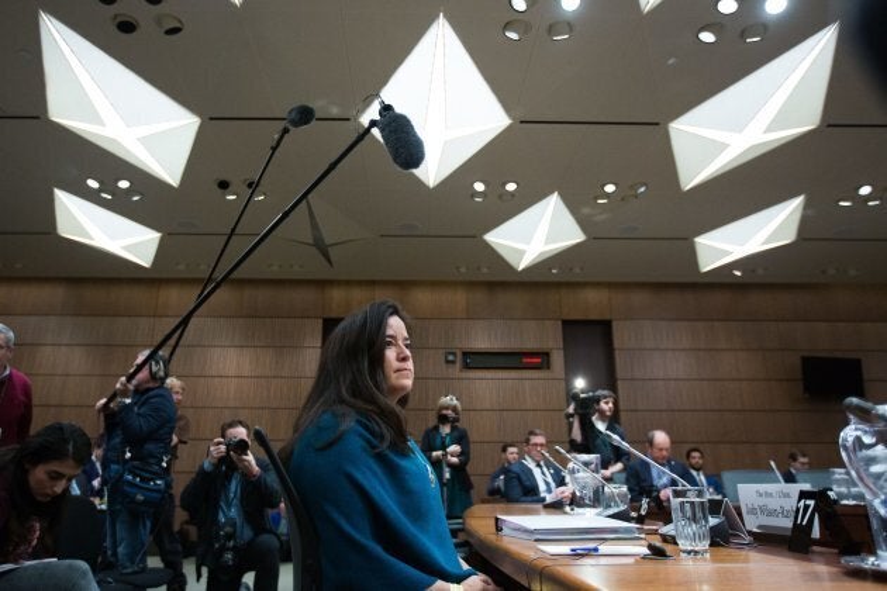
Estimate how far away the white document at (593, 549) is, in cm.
112.4
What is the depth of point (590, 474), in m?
1.97
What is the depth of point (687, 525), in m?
1.18
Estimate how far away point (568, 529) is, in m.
1.33
